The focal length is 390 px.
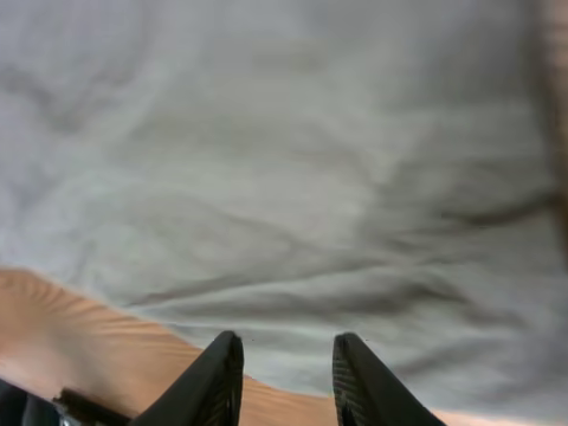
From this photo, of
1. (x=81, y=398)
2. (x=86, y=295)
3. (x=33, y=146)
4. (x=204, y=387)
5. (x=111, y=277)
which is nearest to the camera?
(x=204, y=387)

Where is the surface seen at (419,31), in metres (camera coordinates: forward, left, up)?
(0.135, -0.048, 0.064)

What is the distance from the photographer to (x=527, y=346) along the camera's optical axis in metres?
0.170

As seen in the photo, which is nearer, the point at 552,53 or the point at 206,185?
the point at 552,53

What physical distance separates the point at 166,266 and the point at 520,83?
24.1 cm

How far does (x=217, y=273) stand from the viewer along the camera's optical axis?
10.08 inches

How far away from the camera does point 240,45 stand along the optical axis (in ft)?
0.562

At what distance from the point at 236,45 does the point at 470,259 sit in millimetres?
140

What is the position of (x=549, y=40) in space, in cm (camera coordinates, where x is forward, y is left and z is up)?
(11.8, -8.3, 5.4)

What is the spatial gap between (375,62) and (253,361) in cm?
22.3

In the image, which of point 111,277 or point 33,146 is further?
point 111,277

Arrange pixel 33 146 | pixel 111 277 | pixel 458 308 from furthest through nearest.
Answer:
1. pixel 111 277
2. pixel 33 146
3. pixel 458 308

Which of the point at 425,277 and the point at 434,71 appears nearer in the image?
the point at 434,71

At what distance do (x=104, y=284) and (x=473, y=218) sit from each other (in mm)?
309

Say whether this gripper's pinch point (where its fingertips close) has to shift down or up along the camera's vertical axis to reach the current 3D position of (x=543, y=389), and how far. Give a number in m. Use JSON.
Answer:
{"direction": "down", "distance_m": 0.048}

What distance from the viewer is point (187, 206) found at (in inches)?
9.41

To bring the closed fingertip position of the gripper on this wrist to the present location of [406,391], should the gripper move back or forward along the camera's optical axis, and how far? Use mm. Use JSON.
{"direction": "back", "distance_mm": 31}

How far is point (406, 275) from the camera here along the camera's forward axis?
0.184 meters

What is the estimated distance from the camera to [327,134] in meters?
0.171

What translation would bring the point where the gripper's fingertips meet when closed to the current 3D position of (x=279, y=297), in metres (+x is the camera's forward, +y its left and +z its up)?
(0.141, 0.003, -0.017)

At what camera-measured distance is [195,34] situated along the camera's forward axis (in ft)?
0.591

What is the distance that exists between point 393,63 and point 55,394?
2.325 feet

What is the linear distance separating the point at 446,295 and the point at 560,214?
60 mm

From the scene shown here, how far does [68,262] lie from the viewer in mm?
361

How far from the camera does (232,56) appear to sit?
176mm

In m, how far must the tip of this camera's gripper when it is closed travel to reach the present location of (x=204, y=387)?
0.033

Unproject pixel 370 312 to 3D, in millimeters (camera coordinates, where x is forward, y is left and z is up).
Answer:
(206, -47, -54)
